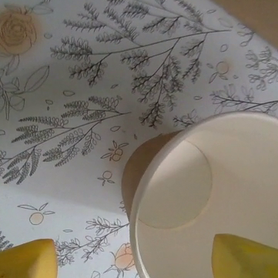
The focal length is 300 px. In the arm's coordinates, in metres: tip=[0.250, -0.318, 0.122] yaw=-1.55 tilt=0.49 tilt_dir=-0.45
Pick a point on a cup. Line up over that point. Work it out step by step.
Cup: at (242, 202)
Going straight down, the gripper lands at: (95, 191)
Offset right in the picture ~ 0.084 m
Offset up in the picture ~ -0.005 m
Picture right, in the arm's axes = (cos(yaw), sin(yaw)) = (cos(-1.55), sin(-1.55)) = (0.021, -1.000)
Picture up, in the arm's axes = (-sin(yaw), cos(yaw)) = (1.000, 0.021)
Move = offset right * picture right + offset up * picture up = 0.084 * (0.021, -1.000) + (-0.005) * (1.000, 0.021) = (-0.003, -0.084) m
Target = tip + move = (0.250, -0.318) + (-0.003, -0.084) = (0.247, -0.402) m
Length of the move = sqrt((-0.003)**2 + (-0.084)**2) = 0.084 m
Already lined up (within 0.02 m)? 0.084 >= 0.02, so no
